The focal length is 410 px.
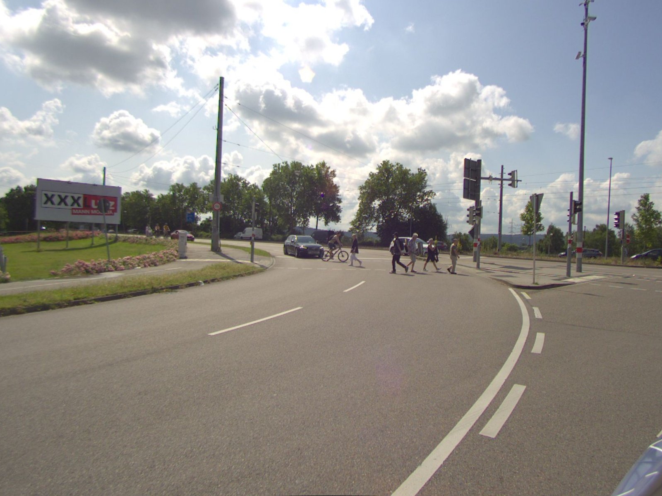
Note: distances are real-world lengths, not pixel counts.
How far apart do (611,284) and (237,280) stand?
1298 cm

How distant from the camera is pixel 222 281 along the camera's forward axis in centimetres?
1362

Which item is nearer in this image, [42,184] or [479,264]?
[479,264]

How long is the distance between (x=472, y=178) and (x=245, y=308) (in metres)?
20.7

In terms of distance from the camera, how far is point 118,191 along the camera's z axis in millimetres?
47902

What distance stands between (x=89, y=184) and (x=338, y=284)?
4330 cm

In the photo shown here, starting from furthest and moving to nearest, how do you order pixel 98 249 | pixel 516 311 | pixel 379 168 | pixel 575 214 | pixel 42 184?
pixel 379 168
pixel 42 184
pixel 98 249
pixel 575 214
pixel 516 311

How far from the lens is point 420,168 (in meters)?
70.7

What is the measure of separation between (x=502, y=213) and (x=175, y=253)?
4816cm

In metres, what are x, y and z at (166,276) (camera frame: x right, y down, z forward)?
(-5.01, 0.84, 12.53)

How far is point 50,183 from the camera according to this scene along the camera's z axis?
4369 cm

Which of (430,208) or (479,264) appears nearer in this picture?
(479,264)

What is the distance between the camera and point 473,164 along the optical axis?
2539 cm

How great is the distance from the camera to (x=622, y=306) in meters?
9.58

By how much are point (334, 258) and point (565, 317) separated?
18471 millimetres

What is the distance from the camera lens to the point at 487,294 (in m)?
11.4

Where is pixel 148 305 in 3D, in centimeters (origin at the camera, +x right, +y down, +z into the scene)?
(-398, 120, 902)

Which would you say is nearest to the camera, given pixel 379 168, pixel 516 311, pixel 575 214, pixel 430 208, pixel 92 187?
pixel 516 311

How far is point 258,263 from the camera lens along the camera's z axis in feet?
67.9

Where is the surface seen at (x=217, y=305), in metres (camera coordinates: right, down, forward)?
(-2.52, 1.23, 9.15)

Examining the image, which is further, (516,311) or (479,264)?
(479,264)

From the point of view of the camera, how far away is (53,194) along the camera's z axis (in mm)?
43920

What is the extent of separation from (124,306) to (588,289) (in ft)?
43.2
